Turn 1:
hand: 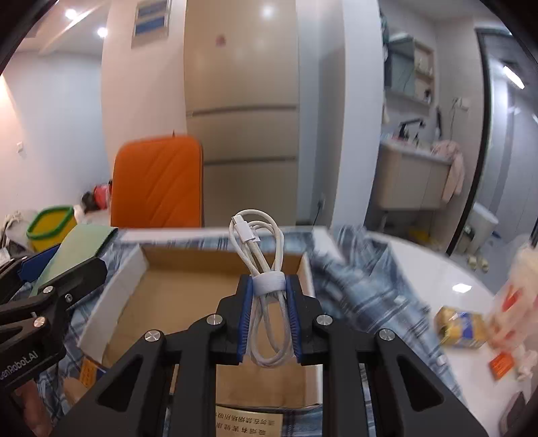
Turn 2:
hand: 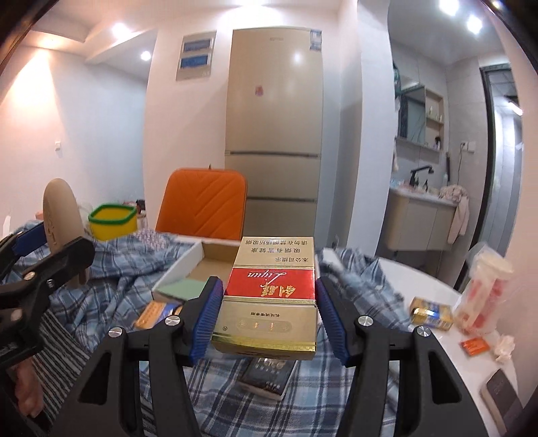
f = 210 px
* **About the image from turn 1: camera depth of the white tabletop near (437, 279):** 25.6cm
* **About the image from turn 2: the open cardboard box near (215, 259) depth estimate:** 42.6cm
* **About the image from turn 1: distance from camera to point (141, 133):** 121.2cm
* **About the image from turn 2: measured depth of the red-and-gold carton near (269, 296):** 11.3cm
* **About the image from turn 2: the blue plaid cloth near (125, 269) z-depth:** 30.9cm
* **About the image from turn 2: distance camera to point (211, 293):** 9.9cm
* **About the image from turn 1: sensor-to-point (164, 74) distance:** 101.0cm
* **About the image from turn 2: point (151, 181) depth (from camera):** 162.5cm
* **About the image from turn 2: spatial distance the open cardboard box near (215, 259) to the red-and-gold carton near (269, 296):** 33.4cm
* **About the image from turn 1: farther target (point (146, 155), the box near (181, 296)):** point (146, 155)
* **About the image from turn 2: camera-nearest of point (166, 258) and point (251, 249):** point (251, 249)
